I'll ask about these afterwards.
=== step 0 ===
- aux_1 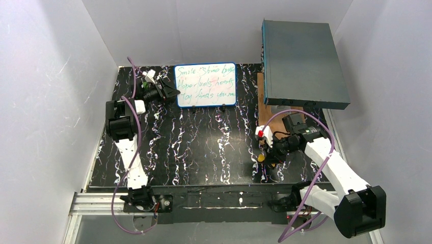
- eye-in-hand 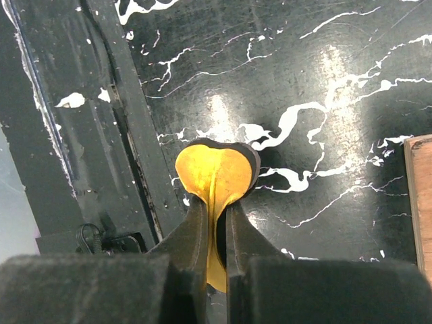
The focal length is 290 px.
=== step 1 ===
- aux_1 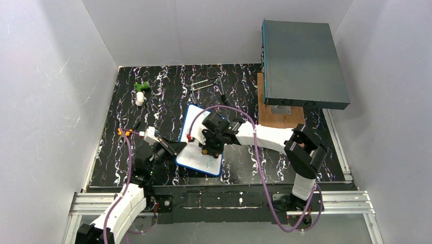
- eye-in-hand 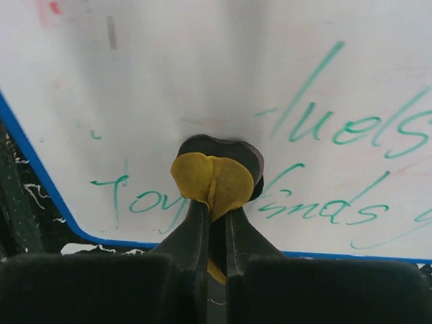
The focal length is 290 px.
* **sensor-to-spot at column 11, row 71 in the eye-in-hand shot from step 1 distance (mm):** 171
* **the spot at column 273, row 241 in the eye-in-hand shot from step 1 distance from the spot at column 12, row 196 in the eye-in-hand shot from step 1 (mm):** 180
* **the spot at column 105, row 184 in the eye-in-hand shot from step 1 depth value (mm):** 188
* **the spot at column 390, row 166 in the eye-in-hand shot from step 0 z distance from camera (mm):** 208
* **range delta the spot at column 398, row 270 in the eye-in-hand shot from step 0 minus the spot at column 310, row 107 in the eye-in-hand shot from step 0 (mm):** -181
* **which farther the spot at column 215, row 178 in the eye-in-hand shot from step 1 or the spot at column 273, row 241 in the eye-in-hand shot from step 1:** spot at column 273, row 241 in the eye-in-hand shot from step 1
